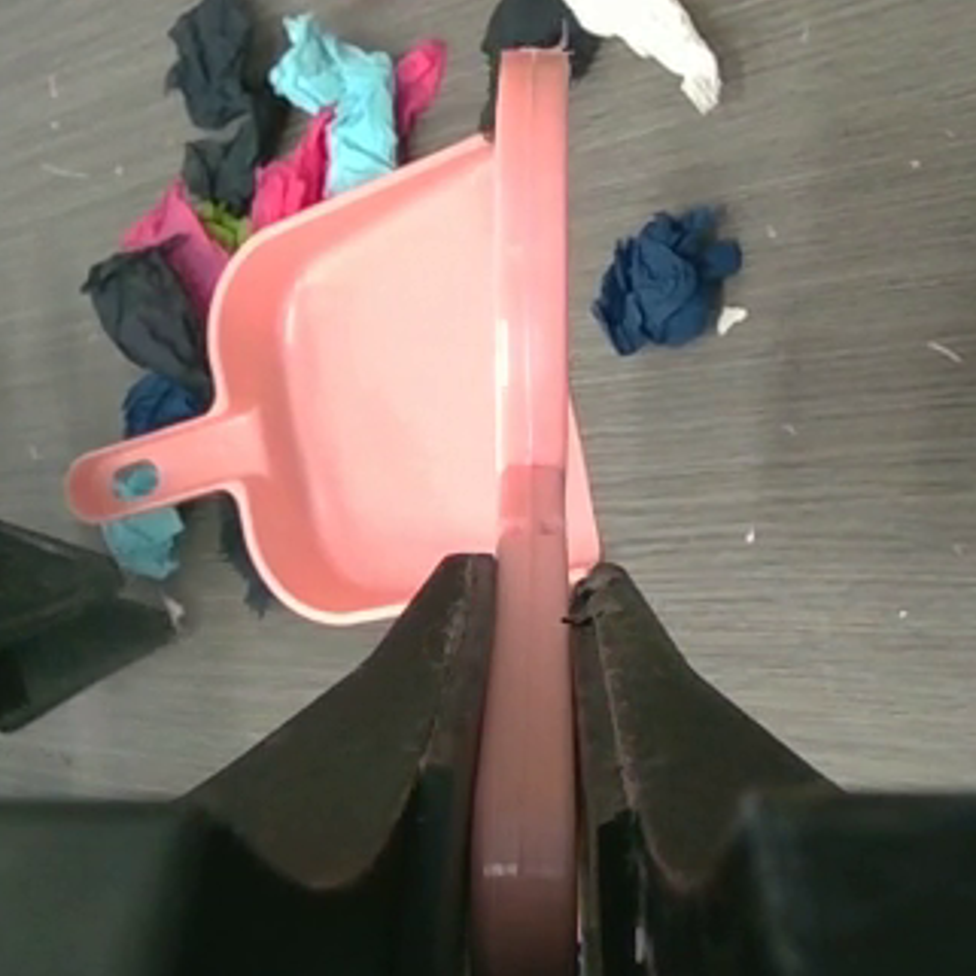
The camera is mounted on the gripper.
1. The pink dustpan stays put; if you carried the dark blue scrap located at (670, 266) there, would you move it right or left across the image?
Left
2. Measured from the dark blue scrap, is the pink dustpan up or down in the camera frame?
Down
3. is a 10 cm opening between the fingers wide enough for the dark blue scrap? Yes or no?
Yes
